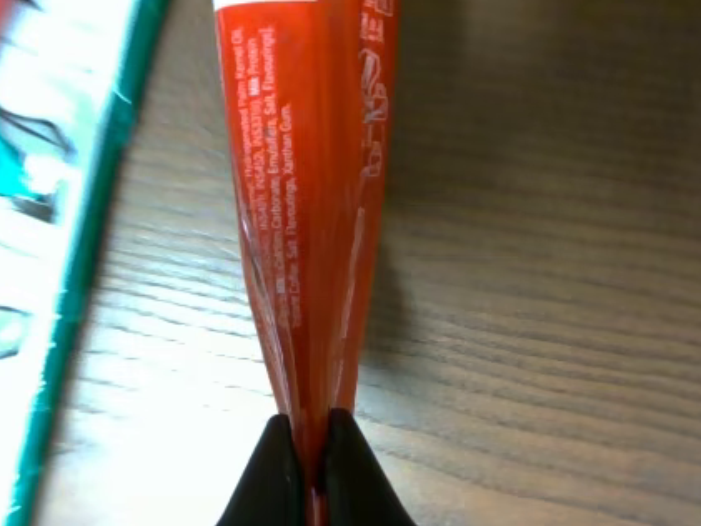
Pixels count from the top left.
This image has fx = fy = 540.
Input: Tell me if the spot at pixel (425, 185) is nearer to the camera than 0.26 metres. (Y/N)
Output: Y.
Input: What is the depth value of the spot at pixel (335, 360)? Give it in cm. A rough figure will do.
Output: About 9 centimetres.
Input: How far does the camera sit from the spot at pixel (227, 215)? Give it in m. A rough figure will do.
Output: About 0.14 metres.
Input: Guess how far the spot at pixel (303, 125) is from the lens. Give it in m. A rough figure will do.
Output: About 0.08 metres.
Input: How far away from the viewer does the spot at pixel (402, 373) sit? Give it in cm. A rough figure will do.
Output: About 15 centimetres.
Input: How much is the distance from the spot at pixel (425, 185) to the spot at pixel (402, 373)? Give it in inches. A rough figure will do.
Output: About 2 inches.
